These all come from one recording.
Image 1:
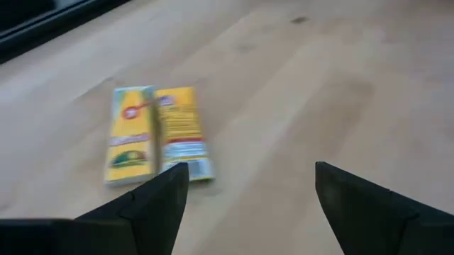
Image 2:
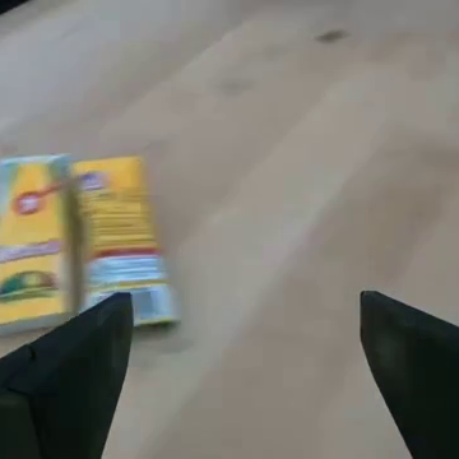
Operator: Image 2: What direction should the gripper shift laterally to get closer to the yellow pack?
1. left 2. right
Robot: 1
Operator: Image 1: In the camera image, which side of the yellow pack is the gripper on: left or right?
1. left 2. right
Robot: 2
